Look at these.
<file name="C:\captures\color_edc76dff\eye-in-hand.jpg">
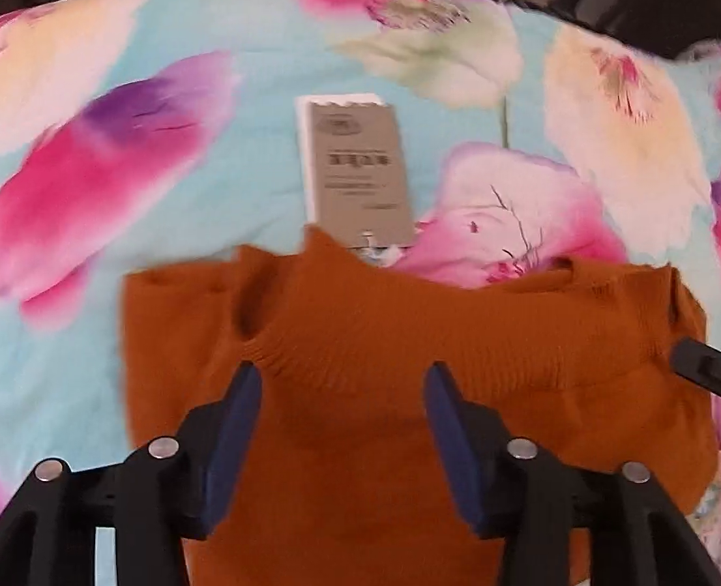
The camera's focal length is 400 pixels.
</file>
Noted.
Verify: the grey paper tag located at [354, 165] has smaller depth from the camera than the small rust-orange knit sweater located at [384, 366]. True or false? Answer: false
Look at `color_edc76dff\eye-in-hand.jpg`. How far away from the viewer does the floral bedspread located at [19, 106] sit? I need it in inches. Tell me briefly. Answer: 5.8 in, roughly.
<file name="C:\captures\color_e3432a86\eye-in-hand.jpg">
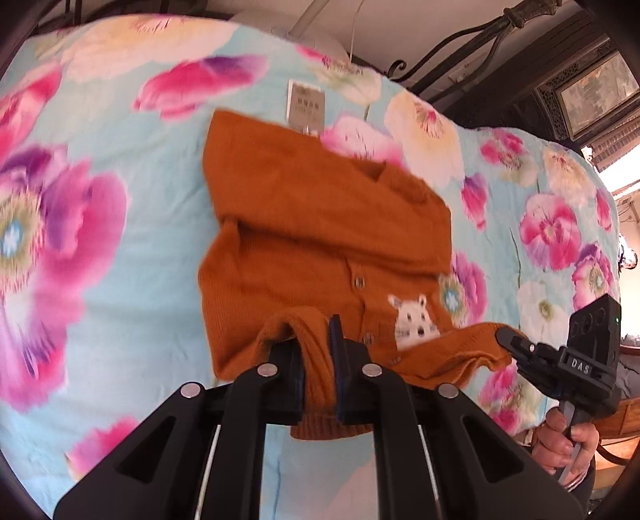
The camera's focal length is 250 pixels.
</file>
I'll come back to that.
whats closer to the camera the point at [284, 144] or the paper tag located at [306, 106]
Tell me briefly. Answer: Closer: the point at [284, 144]
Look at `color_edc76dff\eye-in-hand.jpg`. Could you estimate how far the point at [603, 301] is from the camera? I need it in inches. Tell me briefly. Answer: Around 7.4 in.
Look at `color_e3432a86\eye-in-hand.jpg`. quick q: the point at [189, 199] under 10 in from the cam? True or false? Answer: true
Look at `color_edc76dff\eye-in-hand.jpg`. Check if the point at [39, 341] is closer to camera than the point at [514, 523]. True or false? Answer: false
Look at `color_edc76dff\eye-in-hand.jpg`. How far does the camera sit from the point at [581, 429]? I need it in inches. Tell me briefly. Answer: Roughly 6.5 in from the viewpoint.
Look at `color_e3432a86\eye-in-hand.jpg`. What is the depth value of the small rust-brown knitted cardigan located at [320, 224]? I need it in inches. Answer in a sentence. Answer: It's 9.0 in away.
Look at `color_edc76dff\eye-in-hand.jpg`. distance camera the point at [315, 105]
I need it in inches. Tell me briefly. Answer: Roughly 7.6 in from the viewpoint.
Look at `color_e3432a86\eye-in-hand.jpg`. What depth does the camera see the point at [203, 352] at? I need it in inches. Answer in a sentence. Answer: I'd estimate 6.5 in.
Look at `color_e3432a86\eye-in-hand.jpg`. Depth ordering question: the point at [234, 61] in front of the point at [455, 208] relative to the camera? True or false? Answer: true
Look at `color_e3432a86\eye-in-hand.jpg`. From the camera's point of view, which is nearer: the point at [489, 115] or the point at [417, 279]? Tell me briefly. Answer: The point at [417, 279], by the look of it.
